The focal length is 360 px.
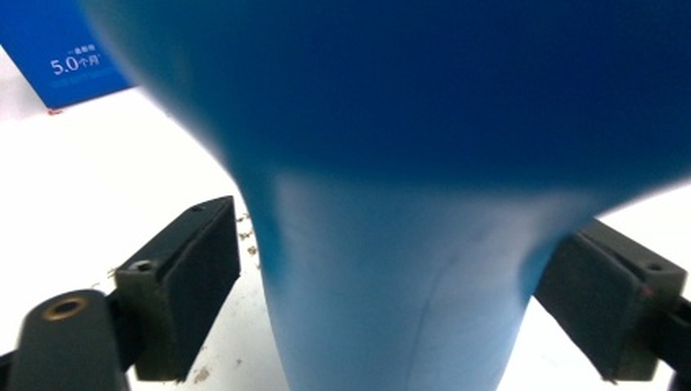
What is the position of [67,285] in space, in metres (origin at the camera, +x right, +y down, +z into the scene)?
(-0.135, 0.044, 0.171)

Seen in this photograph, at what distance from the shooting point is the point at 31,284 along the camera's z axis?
17.3 cm

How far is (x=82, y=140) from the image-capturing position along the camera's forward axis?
0.829 ft

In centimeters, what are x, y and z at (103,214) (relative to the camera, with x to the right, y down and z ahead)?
(-13.9, 1.1, 20.3)

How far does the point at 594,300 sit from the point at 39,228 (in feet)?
0.836

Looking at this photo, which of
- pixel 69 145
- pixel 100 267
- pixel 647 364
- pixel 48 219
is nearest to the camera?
pixel 647 364

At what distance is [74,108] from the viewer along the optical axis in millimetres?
285

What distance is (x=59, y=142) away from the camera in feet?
0.830

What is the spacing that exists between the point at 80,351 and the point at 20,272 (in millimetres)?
181

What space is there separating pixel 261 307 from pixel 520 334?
0.368 feet

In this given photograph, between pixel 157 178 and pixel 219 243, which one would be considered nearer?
pixel 219 243

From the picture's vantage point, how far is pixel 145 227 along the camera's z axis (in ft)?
0.639

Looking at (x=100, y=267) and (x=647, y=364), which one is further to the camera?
(x=100, y=267)

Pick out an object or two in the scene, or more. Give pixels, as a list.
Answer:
- bottle [391, 269]

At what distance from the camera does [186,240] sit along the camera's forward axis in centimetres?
7.3

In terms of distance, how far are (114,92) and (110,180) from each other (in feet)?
0.385

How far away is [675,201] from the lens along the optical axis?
0.635ft

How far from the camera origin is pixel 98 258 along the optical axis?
182 millimetres
